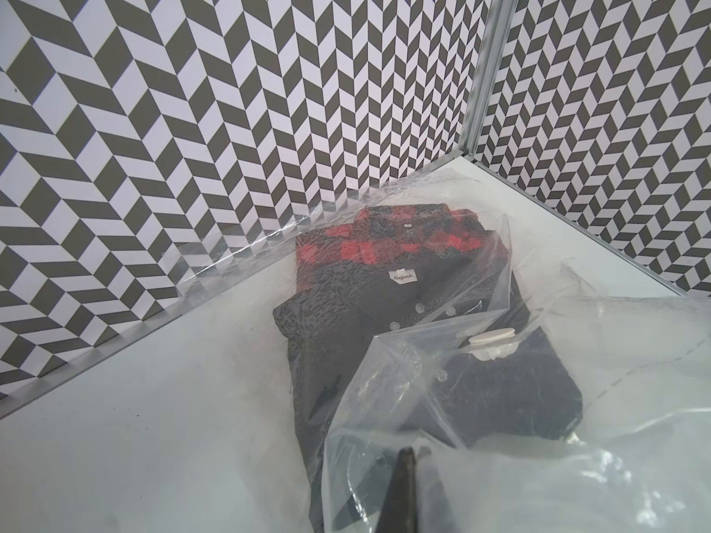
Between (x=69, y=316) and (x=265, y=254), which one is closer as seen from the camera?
(x=69, y=316)

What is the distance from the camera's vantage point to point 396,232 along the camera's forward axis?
456 mm

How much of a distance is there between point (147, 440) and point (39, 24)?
323mm

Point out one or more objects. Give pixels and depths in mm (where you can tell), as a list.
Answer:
- red-and-black shirt (390, 250): 432 mm
- vacuum bag (640, 370)

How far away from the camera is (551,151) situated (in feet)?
1.724

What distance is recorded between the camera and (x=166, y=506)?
0.917ft

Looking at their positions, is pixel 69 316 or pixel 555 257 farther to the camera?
pixel 555 257

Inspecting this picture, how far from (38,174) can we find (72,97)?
6.6 centimetres

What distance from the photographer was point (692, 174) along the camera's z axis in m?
0.388

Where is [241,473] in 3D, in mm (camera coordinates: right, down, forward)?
(-106, 185, 291)

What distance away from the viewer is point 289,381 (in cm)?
34.2

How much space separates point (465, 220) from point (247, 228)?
330 mm

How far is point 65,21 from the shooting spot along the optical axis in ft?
0.779

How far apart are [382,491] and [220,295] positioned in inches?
11.71

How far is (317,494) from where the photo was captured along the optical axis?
0.899 feet

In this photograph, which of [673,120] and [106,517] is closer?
[106,517]

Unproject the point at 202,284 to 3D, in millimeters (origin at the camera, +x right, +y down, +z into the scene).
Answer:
(-201, 23, 423)

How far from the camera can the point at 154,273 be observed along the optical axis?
383 mm
